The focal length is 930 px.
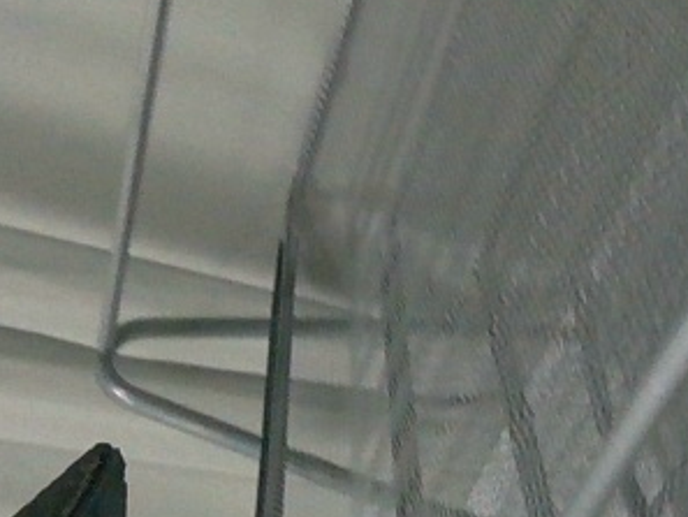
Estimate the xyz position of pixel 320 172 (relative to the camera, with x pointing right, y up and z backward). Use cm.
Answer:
(-1.2, 4.7, -50.9)

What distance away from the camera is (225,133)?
492mm

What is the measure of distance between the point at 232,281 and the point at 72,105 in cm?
12.7

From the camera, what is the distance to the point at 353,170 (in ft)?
1.665

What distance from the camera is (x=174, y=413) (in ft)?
1.271

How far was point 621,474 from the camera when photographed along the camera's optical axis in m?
0.154

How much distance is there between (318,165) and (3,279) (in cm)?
17.8

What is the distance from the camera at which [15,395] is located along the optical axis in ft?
1.806

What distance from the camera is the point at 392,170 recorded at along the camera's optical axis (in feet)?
1.660

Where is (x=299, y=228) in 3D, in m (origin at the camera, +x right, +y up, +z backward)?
(-0.023, 0.017, -0.503)

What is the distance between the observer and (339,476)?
36.3cm

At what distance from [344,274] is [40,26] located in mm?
191

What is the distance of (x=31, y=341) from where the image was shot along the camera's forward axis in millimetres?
541

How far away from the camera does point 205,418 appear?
0.389m

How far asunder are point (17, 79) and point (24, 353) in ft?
0.540

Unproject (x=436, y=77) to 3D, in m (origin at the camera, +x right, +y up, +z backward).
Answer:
(0.048, 0.094, -0.475)

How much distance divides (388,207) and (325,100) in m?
0.068
